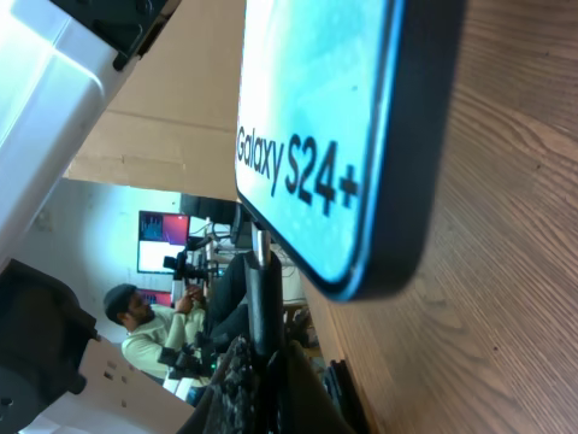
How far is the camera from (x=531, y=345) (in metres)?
0.260

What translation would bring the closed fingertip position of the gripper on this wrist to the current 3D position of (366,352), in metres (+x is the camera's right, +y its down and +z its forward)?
(0.095, 0.126, 0.370)

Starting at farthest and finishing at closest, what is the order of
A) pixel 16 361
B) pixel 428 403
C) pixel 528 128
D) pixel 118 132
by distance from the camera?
1. pixel 118 132
2. pixel 428 403
3. pixel 528 128
4. pixel 16 361

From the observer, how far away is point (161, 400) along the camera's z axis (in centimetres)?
30.2

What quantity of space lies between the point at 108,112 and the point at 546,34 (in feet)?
2.468

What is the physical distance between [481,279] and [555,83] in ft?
0.480

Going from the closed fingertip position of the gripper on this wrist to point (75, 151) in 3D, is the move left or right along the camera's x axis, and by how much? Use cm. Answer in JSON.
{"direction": "left", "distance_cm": 10.8}

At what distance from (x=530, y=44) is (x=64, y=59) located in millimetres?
302

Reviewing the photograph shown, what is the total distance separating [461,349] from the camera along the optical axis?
320 millimetres

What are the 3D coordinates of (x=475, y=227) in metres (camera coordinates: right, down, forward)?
(0.149, 0.008, 0.318)

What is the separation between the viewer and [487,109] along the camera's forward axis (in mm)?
318

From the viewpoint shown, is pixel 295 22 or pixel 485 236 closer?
pixel 295 22

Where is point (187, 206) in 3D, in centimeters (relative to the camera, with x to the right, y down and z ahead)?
(-94.8, -9.5, 361.3)

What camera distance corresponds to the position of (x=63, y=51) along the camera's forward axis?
16.8 cm

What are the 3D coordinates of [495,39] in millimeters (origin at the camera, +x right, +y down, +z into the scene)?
(166, -143, 317)

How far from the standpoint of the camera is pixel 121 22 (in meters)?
0.168

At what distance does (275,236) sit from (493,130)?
0.302 metres

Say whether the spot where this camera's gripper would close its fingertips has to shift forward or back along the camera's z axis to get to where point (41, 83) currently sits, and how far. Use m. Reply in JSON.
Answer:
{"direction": "forward", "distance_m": 0.079}

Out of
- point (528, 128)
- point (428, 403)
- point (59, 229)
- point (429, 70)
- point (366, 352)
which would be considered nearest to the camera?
point (429, 70)

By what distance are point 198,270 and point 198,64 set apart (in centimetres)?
221.7

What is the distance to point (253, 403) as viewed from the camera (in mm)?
63

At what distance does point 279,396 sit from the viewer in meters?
0.069

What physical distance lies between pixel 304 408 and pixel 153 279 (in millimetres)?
3745

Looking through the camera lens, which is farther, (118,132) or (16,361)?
(118,132)

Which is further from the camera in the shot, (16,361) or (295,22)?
(16,361)

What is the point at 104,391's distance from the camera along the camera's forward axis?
0.852 feet

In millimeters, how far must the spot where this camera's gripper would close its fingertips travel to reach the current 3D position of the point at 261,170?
48
